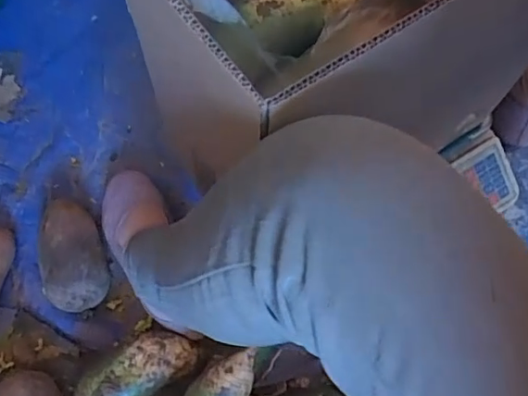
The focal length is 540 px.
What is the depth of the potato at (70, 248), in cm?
67.4
